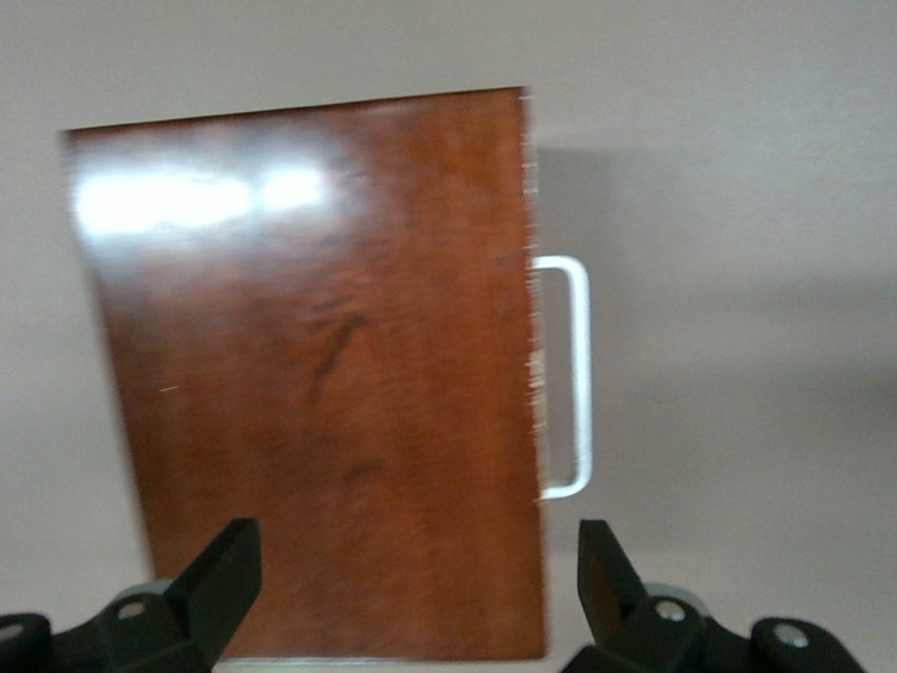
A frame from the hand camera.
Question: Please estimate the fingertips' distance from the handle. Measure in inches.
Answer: 15.0

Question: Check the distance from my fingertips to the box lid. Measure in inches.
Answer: 6.7

